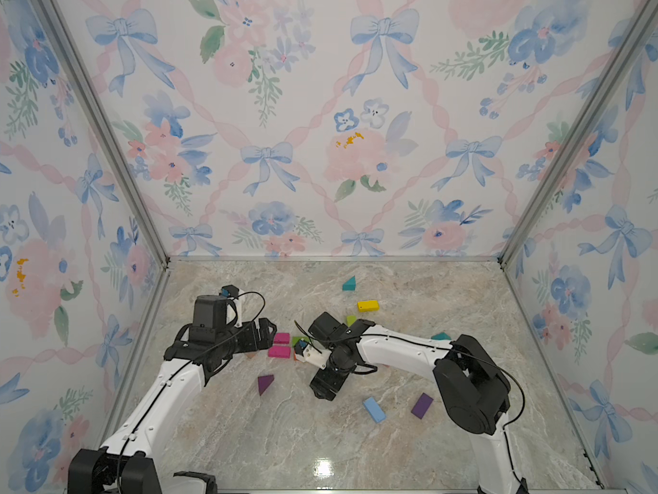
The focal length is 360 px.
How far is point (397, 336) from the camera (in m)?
0.642
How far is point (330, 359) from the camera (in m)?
0.826
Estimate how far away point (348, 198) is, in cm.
108.8
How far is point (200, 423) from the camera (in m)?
0.879
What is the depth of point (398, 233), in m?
1.198
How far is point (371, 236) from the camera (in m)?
1.202
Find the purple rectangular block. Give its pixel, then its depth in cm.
(421, 407), 90.4 cm
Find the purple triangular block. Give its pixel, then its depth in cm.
(263, 381), 94.2 cm
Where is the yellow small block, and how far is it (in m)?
(363, 307), 1.098 m
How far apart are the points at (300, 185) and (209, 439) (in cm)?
72.8
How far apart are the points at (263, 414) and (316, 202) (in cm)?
63.0
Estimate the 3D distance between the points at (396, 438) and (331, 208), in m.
0.680
